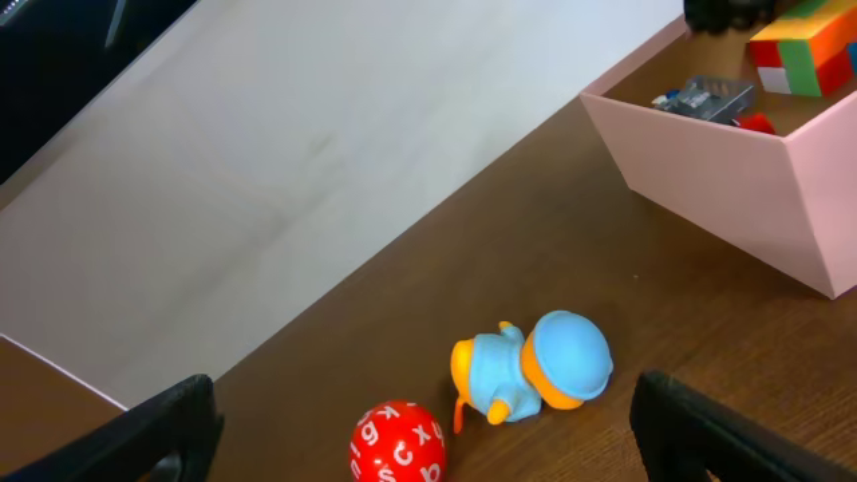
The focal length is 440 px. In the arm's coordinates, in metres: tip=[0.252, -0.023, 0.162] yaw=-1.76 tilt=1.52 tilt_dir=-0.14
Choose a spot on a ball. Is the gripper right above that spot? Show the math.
Ball: pixel (398, 442)
Spot straight below the gripper: below the picture
Offset right in the picture ≈ -0.111 m
Offset up in the picture ≈ 0.102 m
Picture right, in the arm's axes = (cos(yaw), sin(yaw)) = (cos(-1.76), sin(-1.76)) = (-0.188, -0.982)
Picture up, in the arm's axes = (-sin(yaw), cos(yaw)) = (0.982, -0.188)
Move = offset right × picture right + offset up × picture up = -0.111 × (-0.188, -0.982) + 0.102 × (0.982, -0.188) = (0.121, 0.090) m
Target = tip + move = (0.252, -0.023) + (0.121, 0.090) = (0.373, 0.067) m
Distance to move = √(0.121² + 0.090²) = 0.151 m
Lined up (within 0.02 m)? 0.151 ≥ 0.02, so no
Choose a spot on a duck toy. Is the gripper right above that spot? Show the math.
Duck toy: pixel (536, 368)
Spot straight below the gripper: below the picture
Offset right in the picture ≈ -0.019 m
Offset up in the picture ≈ 0.123 m
Picture right, in the arm's axes = (cos(yaw), sin(yaw)) = (cos(-1.76), sin(-1.76)) = (-0.188, -0.982)
Picture up, in the arm's axes = (-sin(yaw), cos(yaw)) = (0.982, -0.188)
Move = offset right × picture right + offset up × picture up = -0.019 × (-0.188, -0.982) + 0.123 × (0.982, -0.188) = (0.124, -0.004) m
Target = tip + move = (0.252, -0.023) + (0.124, -0.004) = (0.376, -0.027) m
Distance to move = √(0.124² + (-0.004)²) = 0.124 m
Lined up (within 0.02 m)? 0.124 ≥ 0.02, so no
